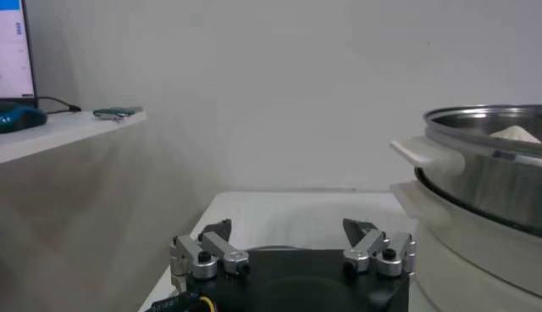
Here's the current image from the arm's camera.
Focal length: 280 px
The distance between the lens and the point at (338, 132) is 63 cm.
The z-distance from the camera to the point at (229, 48) is 60 cm.
Of the two, the point at (17, 149) and the point at (412, 107), the farther is the point at (412, 107).
From where the picture was taken, the point at (526, 83) is about 56 cm away.
From the viewpoint of this photo, the point at (251, 30) is 59 cm away.
